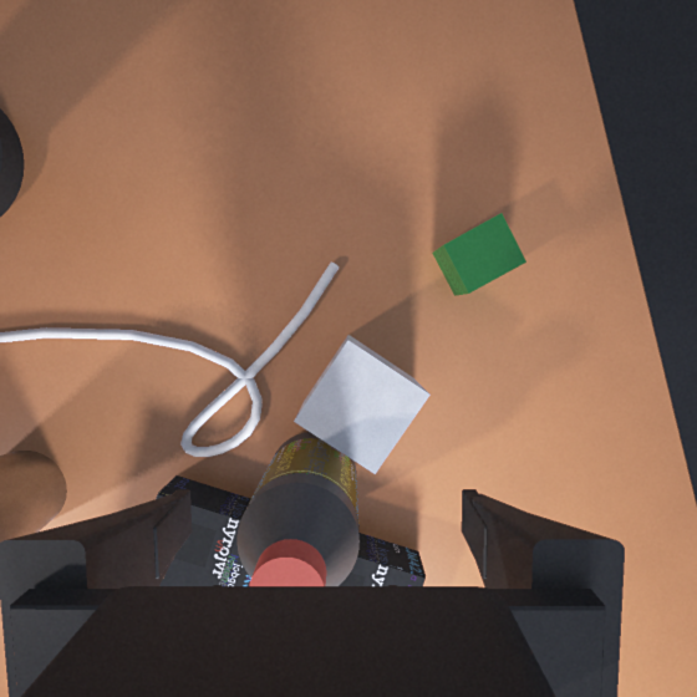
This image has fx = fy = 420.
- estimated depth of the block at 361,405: 22.7 centimeters.
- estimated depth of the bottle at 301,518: 18.5 centimeters.
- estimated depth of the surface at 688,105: 105.1 centimeters.
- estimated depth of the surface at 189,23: 26.0 centimeters.
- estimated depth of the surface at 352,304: 27.5 centimeters.
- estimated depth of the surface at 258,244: 27.2 centimeters.
